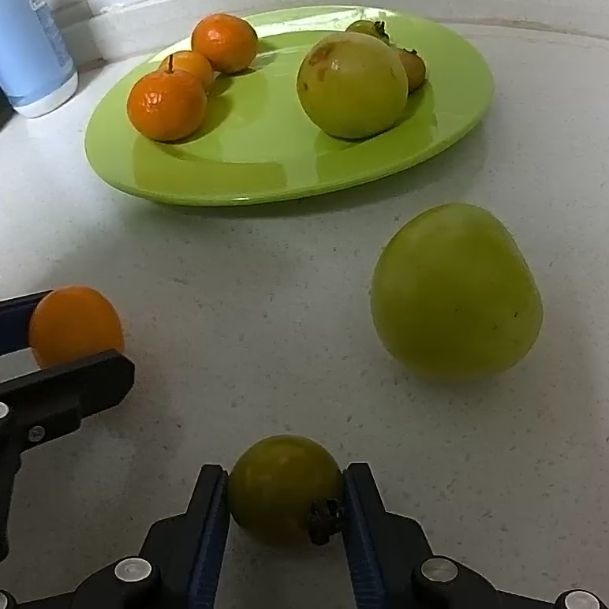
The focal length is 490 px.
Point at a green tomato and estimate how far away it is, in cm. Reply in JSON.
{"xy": [454, 297], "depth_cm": 11.0}
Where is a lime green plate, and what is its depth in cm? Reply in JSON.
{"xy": [257, 147], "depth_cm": 21.9}
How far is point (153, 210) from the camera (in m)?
0.214
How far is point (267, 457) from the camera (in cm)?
11.1
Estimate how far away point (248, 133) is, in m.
0.227
